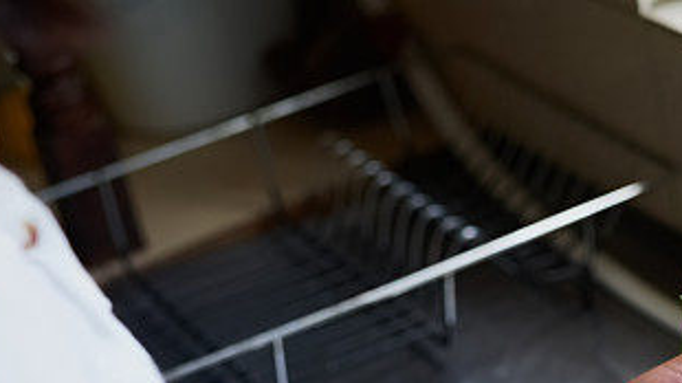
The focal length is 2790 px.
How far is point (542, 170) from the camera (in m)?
1.680
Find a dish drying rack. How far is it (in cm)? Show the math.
Pixel: (337, 254)
Edge pixels: (113, 302), (641, 192)
Size in pixels = sqrt((641 - 113)^2 + (302 - 192)^2) = 539 px
Physical size ≈ 31.6 cm
Distance from the camera = focal length * physical size / size in pixels = 2790 * 31.6 / 539 = 163.6 cm
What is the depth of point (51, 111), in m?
1.689
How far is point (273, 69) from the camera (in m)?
1.853
